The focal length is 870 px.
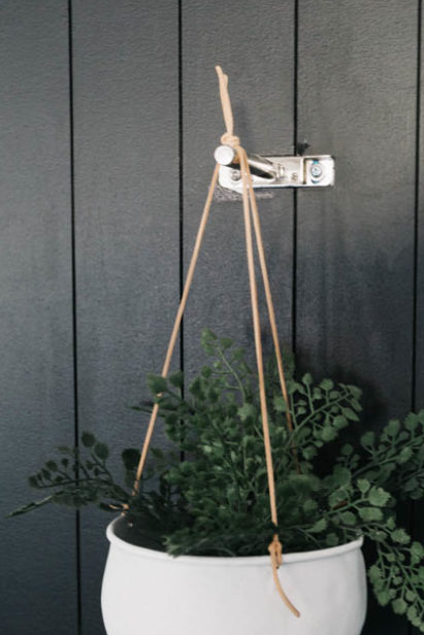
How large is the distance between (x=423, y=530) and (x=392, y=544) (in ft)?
0.20

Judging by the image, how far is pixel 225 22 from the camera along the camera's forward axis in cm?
116

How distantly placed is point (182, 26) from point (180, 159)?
17 centimetres

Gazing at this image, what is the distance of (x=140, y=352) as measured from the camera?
3.91 ft

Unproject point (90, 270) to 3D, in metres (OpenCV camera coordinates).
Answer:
(-0.17, -0.06, 1.21)

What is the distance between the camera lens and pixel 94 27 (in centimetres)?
121

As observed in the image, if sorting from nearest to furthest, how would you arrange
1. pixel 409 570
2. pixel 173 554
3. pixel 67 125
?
pixel 173 554, pixel 409 570, pixel 67 125

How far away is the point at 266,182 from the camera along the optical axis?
1.11 m

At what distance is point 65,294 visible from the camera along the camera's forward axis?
1.22 m

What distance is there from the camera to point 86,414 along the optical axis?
1211mm

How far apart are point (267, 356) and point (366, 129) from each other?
1.03ft

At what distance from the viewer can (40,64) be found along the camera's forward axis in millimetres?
1230

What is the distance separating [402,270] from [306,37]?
323 millimetres

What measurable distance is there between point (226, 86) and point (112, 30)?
245 mm

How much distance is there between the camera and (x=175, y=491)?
3.43 ft

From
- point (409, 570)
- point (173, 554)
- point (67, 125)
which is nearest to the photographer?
point (173, 554)

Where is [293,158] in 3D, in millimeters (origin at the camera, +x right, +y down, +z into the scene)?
(105, -203, 1124)

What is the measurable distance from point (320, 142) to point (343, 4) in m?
0.17

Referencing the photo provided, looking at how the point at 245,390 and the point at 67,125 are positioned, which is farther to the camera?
the point at 67,125

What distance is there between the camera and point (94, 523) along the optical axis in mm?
1214

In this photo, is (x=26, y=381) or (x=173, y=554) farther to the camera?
(x=26, y=381)

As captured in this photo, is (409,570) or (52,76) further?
(52,76)

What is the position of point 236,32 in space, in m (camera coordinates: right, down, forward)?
(0.03, -0.37, 1.16)
